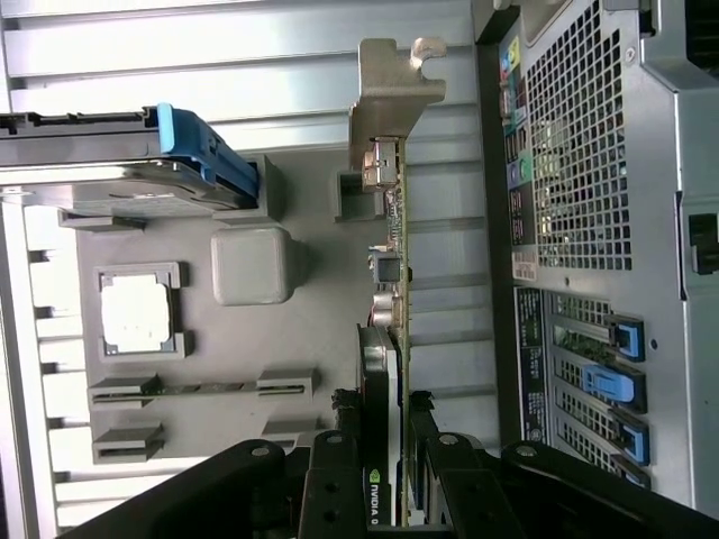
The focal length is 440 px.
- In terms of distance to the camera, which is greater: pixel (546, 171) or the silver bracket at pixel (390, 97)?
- Pixel (546, 171).
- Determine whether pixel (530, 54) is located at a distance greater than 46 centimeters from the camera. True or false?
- False.
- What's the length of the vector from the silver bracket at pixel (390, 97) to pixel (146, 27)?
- 27.0 centimeters.
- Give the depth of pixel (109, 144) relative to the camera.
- 15.2 centimeters.
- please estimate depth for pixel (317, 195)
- 30.4 centimeters.
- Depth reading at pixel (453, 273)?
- 31.0 centimeters.
